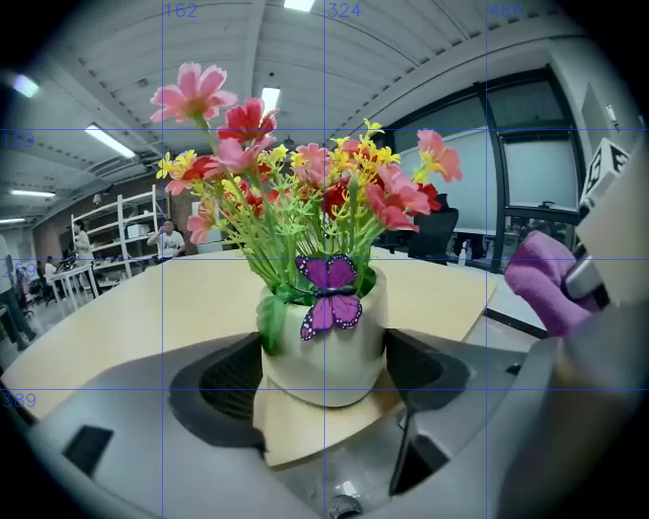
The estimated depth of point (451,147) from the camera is 1.4 metres.
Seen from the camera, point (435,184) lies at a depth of 1.8 metres.
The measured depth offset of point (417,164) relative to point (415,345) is 1.9 metres.
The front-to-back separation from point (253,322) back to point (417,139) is 1.7 metres.
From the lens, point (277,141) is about 3.1 metres away.
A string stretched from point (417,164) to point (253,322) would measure 2.8 metres.
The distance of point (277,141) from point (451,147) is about 3.5 metres.
